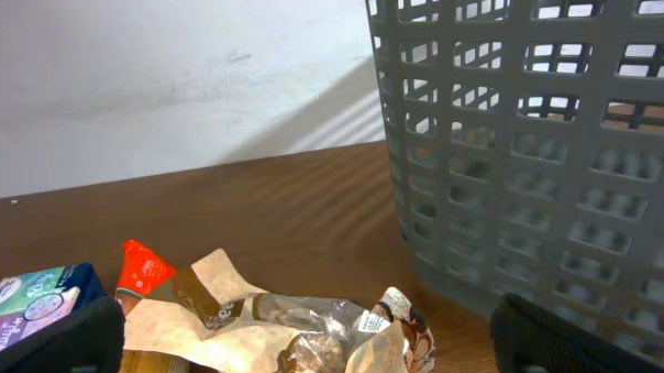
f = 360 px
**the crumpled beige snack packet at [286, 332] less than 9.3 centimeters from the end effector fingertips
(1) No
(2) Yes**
(1) No

